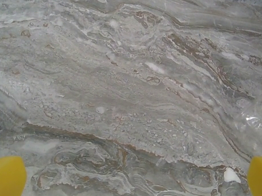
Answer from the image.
How far is the spot at <112, 101> from the spot at <153, 59> in meters? Round it. Digits only. 0.11
What depth does the camera see the spot at <107, 189> at in meters? Round it. Digits only. 0.24
Is the spot at <153, 59> out past 0.16 m from the camera? yes
does the spot at <115, 86> sit closer to the lens than the spot at <211, 77> does yes
Please tell me the depth of the spot at <112, 101> as seen from the camera. Report lengths in meters. Round it. Digits only. 0.30
What depth does the camera see the spot at <54, 149> at in meters? Round it. Digits only. 0.25
The spot at <200, 195> and the spot at <54, 149>: distance in meters? Round it. Digits only. 0.17
